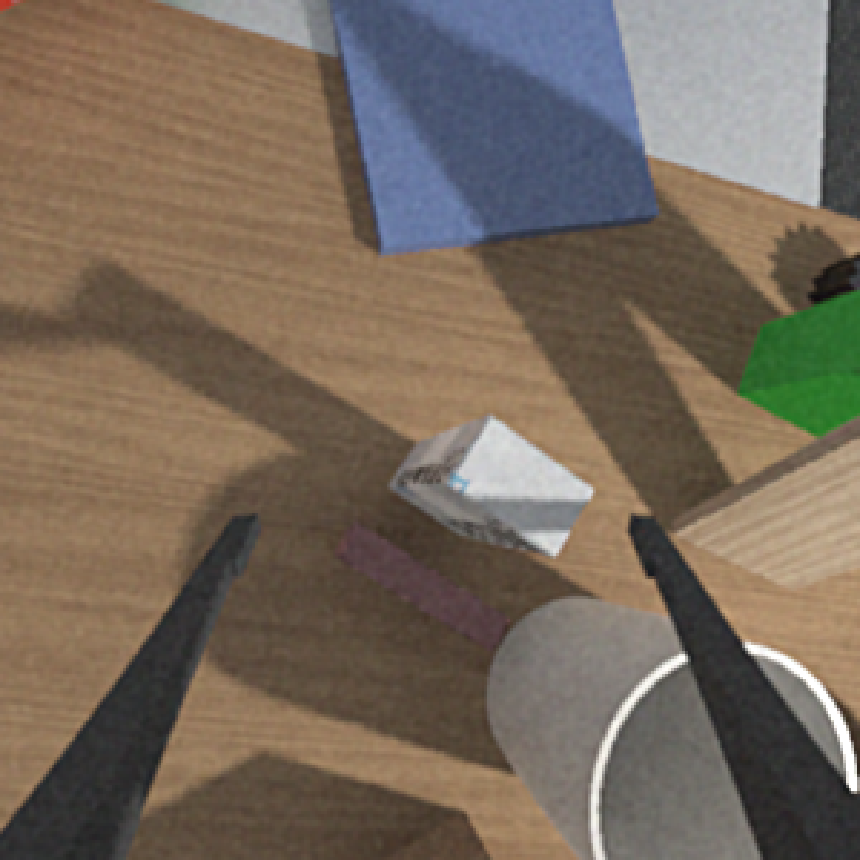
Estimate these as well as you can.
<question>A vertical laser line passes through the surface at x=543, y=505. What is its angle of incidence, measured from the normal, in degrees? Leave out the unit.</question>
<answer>0</answer>
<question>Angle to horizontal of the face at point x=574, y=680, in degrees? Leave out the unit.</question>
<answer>89</answer>
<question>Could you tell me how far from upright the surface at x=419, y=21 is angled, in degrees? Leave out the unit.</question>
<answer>90</answer>
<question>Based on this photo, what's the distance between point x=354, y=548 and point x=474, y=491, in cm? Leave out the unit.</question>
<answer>7</answer>
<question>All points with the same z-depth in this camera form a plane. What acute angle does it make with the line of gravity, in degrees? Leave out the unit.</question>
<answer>76</answer>
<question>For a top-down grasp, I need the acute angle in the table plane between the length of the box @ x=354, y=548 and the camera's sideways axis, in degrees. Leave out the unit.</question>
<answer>32</answer>
